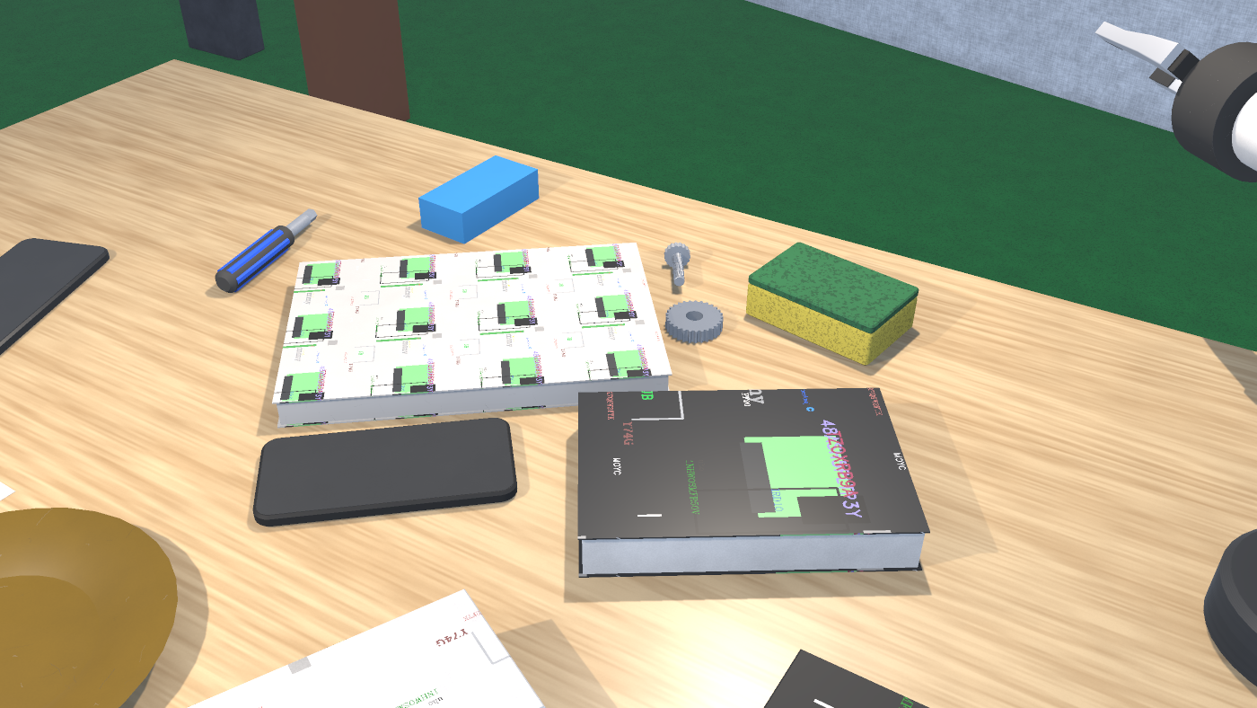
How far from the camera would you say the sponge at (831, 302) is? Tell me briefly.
Maybe 0.759 m.
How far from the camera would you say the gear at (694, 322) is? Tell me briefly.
Maybe 0.779 m.
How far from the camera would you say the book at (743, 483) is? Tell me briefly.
Maybe 0.618 m.
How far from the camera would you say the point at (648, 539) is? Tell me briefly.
Maybe 0.588 m.
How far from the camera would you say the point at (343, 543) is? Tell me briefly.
Maybe 0.619 m.
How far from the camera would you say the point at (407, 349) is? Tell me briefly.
Maybe 0.733 m.
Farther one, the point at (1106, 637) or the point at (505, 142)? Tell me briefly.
The point at (505, 142) is the farther one.
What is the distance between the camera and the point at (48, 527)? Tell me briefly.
About 0.609 m from the camera.
